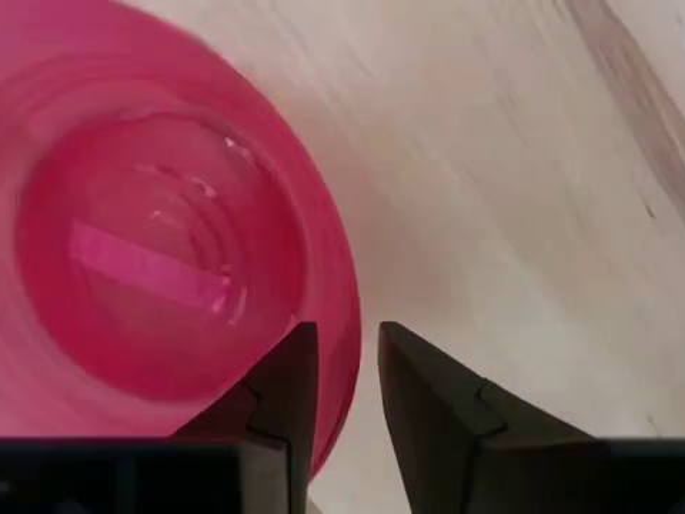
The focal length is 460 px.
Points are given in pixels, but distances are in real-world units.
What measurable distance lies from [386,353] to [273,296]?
0.130ft

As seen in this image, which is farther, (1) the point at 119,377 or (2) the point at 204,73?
(1) the point at 119,377

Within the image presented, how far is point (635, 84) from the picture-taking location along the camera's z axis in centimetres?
11.2

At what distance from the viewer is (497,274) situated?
12.5cm

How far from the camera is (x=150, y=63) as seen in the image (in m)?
0.11

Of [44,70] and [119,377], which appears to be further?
[119,377]

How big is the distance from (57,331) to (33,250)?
0.03 meters

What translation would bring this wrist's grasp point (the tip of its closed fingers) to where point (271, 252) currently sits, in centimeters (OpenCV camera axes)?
(-2.2, -2.0, 1.3)

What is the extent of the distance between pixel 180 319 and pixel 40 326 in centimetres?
4.4

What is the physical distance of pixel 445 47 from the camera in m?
0.11

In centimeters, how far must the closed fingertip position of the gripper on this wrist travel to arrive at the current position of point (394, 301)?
2.3

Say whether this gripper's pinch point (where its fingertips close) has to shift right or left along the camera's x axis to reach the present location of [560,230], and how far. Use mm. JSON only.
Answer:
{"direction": "right", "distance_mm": 52}

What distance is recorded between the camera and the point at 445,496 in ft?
0.23

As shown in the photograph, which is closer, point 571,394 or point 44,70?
point 44,70

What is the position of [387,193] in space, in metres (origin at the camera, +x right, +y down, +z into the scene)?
(0.011, -0.016, 0.121)

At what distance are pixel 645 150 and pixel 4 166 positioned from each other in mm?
165

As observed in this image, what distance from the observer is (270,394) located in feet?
0.23

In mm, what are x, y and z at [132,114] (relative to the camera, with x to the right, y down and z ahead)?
(-55, -37, 117)

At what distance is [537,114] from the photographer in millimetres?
115

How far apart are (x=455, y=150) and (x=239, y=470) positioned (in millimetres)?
100

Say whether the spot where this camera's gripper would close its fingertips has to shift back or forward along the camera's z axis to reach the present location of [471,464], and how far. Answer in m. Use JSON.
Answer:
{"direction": "back", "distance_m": 0.047}

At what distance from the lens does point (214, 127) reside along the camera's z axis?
0.12 m

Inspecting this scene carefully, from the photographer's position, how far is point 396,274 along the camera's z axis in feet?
0.41

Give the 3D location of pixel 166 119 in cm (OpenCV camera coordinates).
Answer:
(-4.6, -3.6, 11.7)

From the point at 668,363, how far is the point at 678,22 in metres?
0.09
